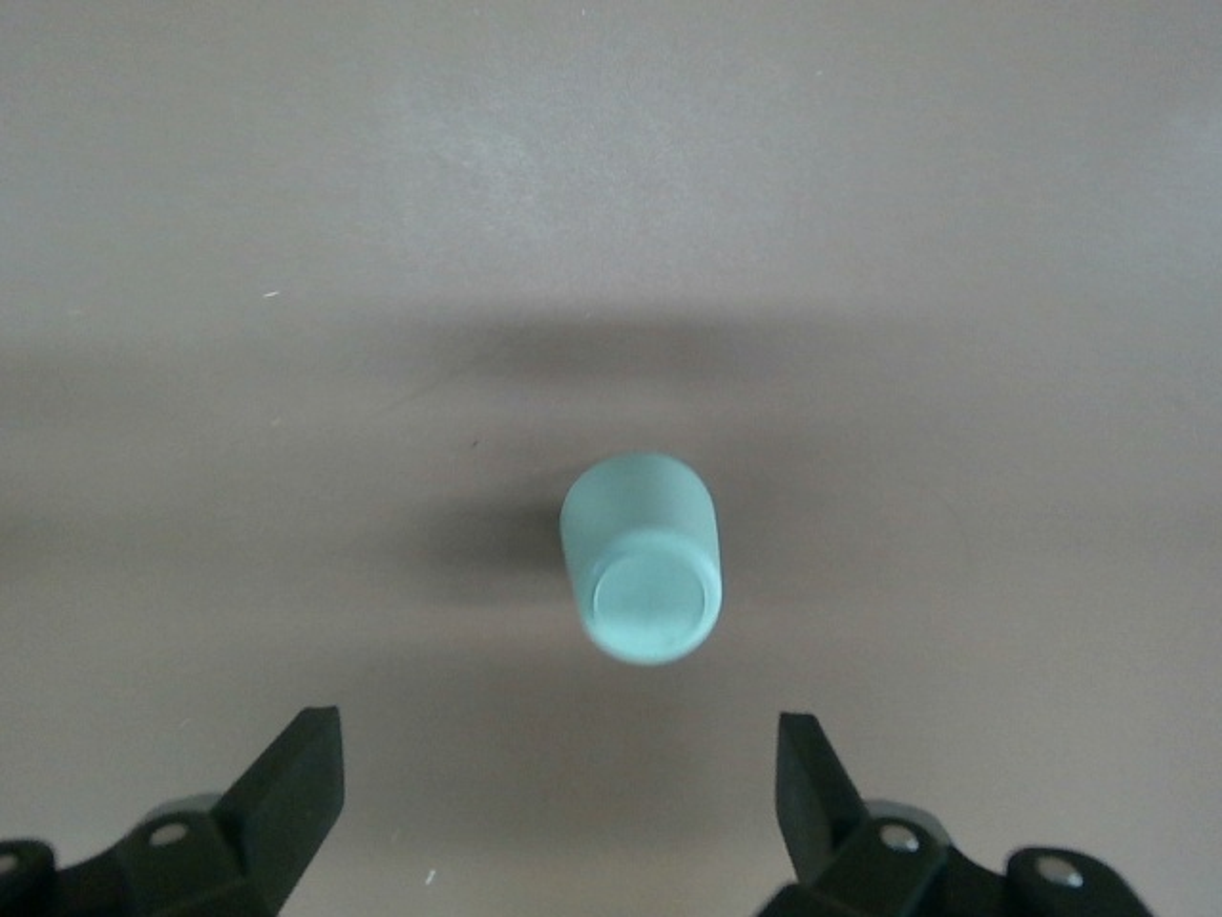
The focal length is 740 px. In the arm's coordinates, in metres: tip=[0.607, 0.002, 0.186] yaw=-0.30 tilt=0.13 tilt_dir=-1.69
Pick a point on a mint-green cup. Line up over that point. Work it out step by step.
Mint-green cup: pixel (638, 520)
Where the gripper would land: (578, 498)
Error right in the picture ≈ 0.024 m
Error up in the picture ≈ 0.003 m
Picture right, in the arm's axes = (cos(yaw), sin(yaw)) = (cos(-0.30), sin(-0.30)) = (0.955, -0.296)
Picture up, in the arm's axes = (-sin(yaw), cos(yaw)) = (0.296, 0.955)
Move = error right × picture right + error up × picture up = 0.024 × (0.955, -0.296) + 0.003 × (0.296, 0.955) = (0.024, -0.004) m
Target = tip + move = (0.607, 0.002) + (0.024, -0.004) = (0.631, -0.002) m
Length of the move = √(0.024² + (-0.004)²) = 0.024 m
Already lined up (within 0.02 m)? 0.024 ≥ 0.02, so no
